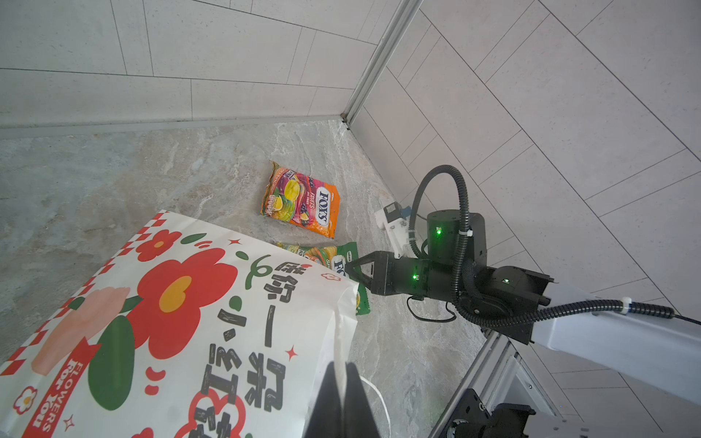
Question: If the gripper fingers can only open to 300 mm, is the crisp bag at (300, 201) too wide to fit between them?
Answer: no

Question: If the crisp bag at (300, 201) marks the destination, how far should the Spring Tea packet at (329, 256) travel left/right, up/down and forward/back as the camera sees it? In mm, please.
Answer: left by 65; up by 111; forward by 21

